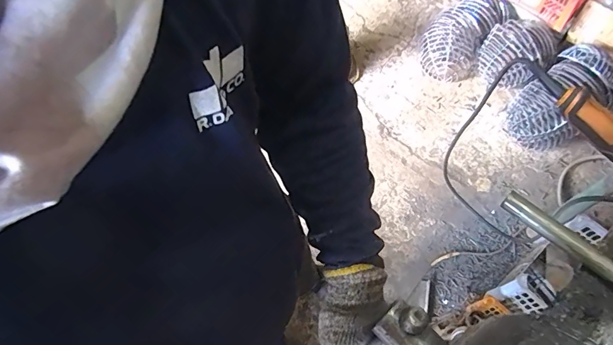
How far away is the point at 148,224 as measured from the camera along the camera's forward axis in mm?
246

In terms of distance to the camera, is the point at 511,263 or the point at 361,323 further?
the point at 511,263

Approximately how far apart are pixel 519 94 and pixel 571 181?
384 millimetres

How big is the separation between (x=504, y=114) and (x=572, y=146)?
0.28m

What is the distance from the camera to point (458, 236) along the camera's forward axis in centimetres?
130.9

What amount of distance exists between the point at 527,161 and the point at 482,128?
20.7 centimetres

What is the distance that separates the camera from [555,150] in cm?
142.7

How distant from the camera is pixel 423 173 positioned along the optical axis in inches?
56.21

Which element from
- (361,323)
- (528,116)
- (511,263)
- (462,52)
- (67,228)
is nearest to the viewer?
(67,228)

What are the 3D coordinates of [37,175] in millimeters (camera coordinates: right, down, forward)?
(-81, 1, 132)

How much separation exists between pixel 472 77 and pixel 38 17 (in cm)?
165.0

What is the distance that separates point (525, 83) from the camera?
144.5 cm

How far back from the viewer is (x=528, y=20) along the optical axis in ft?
5.00

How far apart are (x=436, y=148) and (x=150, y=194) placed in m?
1.36

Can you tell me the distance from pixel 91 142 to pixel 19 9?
0.143 ft

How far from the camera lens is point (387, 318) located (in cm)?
28.5

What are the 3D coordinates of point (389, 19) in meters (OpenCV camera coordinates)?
(0.372, -0.663, 1.768)

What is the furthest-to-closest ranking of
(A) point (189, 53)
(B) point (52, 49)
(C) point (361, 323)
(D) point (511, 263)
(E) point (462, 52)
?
(E) point (462, 52) → (D) point (511, 263) → (C) point (361, 323) → (A) point (189, 53) → (B) point (52, 49)

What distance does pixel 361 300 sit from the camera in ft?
1.28

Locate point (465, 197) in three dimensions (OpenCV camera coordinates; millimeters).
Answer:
(580, 92, 1384)

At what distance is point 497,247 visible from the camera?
4.162ft

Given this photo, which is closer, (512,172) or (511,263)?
(511,263)

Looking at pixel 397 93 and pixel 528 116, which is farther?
pixel 397 93
